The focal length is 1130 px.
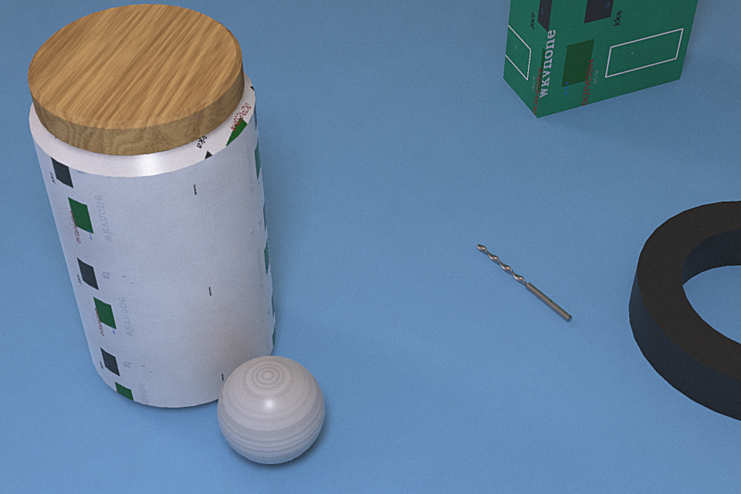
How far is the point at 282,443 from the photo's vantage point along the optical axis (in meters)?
0.433

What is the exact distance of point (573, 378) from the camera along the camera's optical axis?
1.603ft

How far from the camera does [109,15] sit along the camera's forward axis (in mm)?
417

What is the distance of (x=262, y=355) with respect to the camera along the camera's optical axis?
1.582 ft

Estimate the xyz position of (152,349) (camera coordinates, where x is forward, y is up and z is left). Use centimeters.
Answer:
(44.5, -4.0, 8.6)

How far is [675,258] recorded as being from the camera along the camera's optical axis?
1.665ft

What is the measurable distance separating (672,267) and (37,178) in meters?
0.322

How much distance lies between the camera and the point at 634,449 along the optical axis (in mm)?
462

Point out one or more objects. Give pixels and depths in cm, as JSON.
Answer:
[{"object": "ball", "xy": [271, 409], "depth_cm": 42.9}]

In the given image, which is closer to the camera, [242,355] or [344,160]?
[242,355]

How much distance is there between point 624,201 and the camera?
1.874ft

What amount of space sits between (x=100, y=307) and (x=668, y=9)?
34.8cm

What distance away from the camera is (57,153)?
0.389 m

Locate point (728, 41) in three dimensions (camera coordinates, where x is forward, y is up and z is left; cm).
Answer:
(67.4, 12.3, -21.4)

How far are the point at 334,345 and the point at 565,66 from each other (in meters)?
0.210

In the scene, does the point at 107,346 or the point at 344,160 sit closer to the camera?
the point at 107,346

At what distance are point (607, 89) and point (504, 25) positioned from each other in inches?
3.59

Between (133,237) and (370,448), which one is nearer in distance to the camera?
(133,237)
